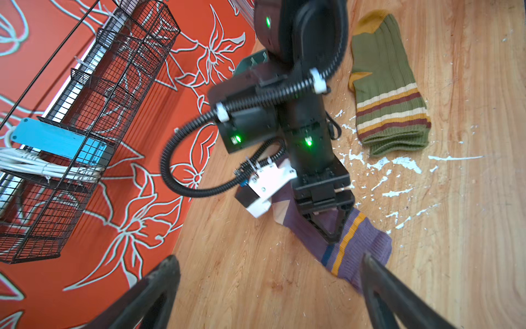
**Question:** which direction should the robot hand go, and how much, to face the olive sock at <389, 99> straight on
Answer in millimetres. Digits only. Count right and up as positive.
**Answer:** [216, 30]

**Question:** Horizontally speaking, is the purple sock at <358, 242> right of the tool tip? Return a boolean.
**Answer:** true

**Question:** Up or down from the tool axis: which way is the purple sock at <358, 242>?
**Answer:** down

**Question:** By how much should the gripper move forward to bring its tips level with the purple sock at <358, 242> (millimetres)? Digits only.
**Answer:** 127

